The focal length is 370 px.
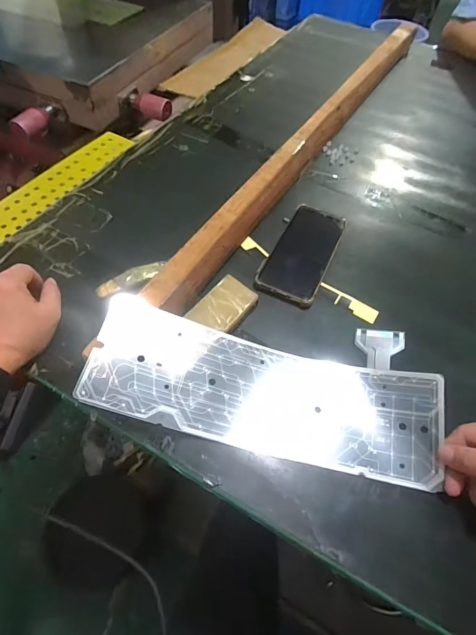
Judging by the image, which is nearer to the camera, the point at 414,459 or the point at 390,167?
the point at 414,459

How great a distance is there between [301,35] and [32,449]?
1.31m

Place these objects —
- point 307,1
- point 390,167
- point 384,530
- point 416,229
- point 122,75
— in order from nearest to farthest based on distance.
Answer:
point 384,530
point 416,229
point 390,167
point 122,75
point 307,1

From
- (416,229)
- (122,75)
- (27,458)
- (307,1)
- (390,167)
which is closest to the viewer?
(416,229)

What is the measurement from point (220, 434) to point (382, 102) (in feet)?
2.52

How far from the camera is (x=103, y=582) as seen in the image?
88.5 centimetres

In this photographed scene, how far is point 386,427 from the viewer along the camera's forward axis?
14.65 inches

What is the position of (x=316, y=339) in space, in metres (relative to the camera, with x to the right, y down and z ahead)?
(0.091, 0.026, 0.428)

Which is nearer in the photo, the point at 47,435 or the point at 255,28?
the point at 255,28

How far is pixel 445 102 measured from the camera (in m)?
0.78

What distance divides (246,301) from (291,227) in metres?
0.14

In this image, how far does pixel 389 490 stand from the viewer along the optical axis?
345 mm

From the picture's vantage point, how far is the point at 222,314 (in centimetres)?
41.6

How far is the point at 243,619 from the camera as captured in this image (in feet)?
1.90

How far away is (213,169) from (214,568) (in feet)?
2.21

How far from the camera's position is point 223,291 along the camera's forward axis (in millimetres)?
432

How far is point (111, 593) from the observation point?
2.852ft

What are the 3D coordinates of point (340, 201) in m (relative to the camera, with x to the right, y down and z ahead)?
(0.160, -0.181, 0.573)

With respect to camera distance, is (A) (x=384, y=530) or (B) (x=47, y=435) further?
(B) (x=47, y=435)

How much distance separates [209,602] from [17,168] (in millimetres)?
921

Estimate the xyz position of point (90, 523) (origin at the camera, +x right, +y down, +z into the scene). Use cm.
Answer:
(-33.6, 46.8, 83.9)

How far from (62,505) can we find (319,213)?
82.1cm

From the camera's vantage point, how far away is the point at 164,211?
585 mm
